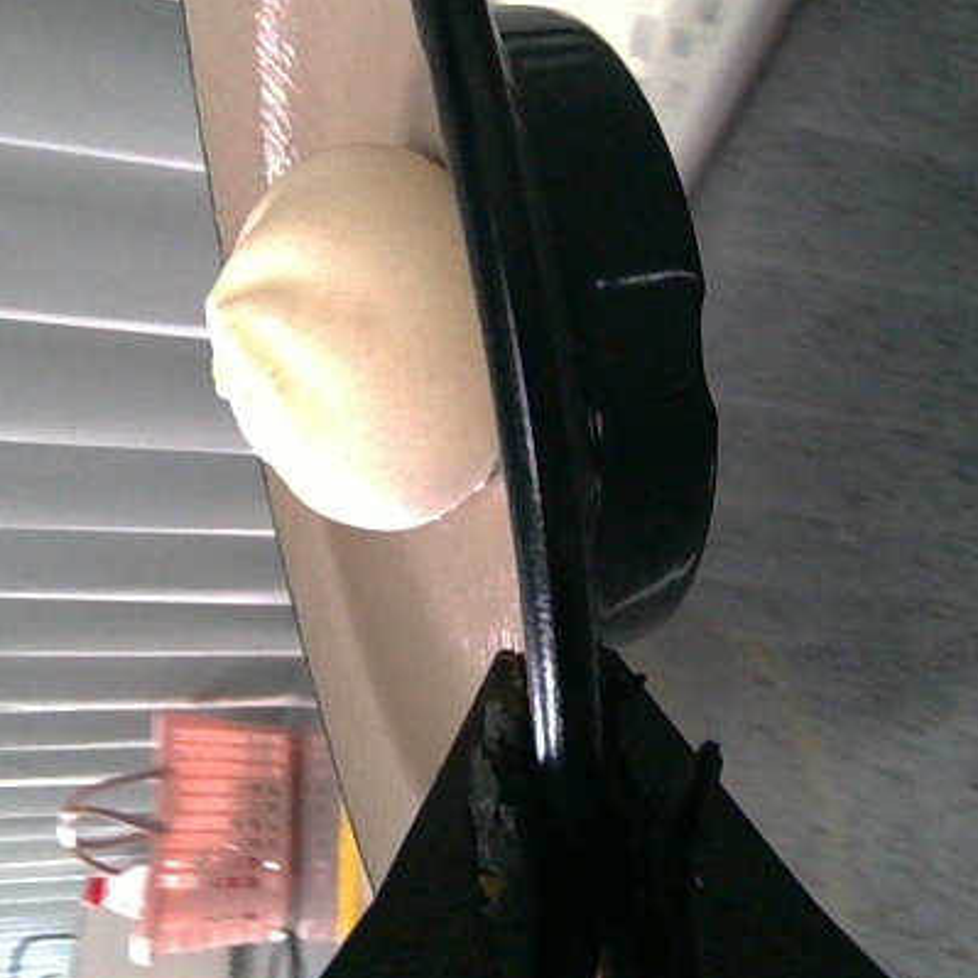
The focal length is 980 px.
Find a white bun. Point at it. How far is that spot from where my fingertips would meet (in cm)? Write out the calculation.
Where the fingertips would meet: pixel (526, 677), depth: about 10.0 cm
White bun: pixel (341, 300), depth: about 13.6 cm
Forward = object depth - fingertip depth = 13.6 - 10.0 = 3.6 cm
Right of the fingertips: about -2.3 cm
Down from the fingertips: about -4.4 cm
Distance = sqrt(forward^2 + right^2 + down^2) = sqrt(3.6^2 + (-2.3)^2 + (-4.4)^2) = 6.1 cm
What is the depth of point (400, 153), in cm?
14.8
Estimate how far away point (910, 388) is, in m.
0.23
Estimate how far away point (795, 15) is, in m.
0.28
